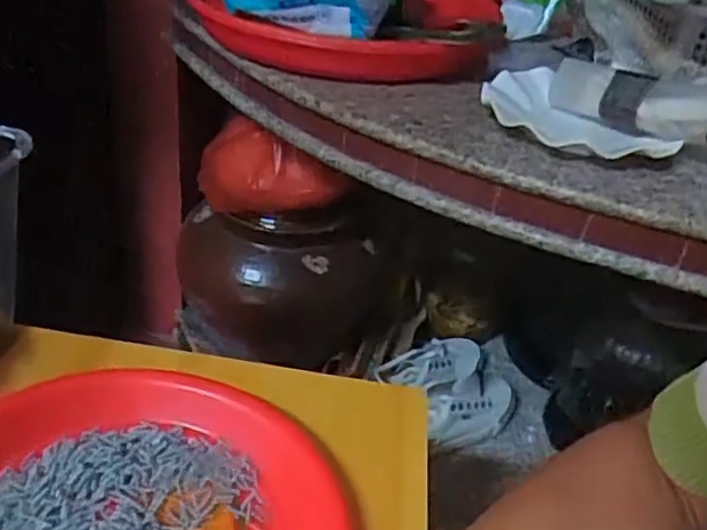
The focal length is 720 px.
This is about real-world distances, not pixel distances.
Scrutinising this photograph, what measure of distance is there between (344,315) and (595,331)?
0.371 meters

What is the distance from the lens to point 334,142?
2.229ft

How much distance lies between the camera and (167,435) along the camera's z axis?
428 millimetres

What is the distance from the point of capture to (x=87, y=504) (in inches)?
15.03

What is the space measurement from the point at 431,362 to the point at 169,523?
0.715 m

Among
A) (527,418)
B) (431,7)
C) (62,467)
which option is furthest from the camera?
(527,418)

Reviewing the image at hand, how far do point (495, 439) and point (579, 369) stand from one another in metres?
0.162

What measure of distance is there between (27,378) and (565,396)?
0.759m

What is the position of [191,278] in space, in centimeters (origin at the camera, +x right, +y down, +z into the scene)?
(-23.4, 1.9, 102.6)

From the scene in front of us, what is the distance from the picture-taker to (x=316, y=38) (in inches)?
26.99

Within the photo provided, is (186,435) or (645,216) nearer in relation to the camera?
(186,435)

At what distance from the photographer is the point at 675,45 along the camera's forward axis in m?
0.682

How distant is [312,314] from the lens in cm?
108.3

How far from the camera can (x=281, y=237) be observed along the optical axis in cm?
94.3

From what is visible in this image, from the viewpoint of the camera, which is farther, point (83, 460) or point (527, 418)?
point (527, 418)

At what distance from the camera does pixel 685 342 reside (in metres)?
0.867

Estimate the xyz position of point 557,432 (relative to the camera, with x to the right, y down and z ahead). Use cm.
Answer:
(29.5, 24.2, 105.4)

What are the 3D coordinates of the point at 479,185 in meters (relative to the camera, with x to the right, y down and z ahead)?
(0.108, -0.069, 0.623)

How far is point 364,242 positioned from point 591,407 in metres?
0.394

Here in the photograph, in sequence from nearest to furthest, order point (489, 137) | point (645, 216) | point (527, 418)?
point (645, 216) → point (489, 137) → point (527, 418)

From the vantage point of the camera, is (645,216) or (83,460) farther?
(645,216)

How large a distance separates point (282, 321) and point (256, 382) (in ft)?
1.921

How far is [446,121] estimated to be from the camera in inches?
26.15
